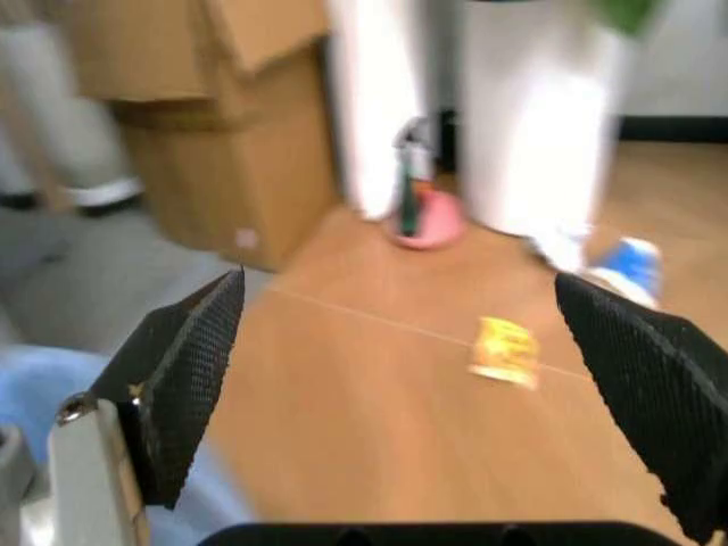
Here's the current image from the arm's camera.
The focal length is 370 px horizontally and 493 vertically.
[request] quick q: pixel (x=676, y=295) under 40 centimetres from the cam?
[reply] No
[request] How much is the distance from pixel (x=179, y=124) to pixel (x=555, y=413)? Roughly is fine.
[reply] ~95 centimetres
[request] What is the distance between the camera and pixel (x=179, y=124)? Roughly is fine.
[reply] ~90 centimetres
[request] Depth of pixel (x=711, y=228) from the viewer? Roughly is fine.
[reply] ~84 centimetres
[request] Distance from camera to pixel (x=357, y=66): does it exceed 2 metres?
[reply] No
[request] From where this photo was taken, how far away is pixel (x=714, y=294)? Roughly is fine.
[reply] ~72 centimetres
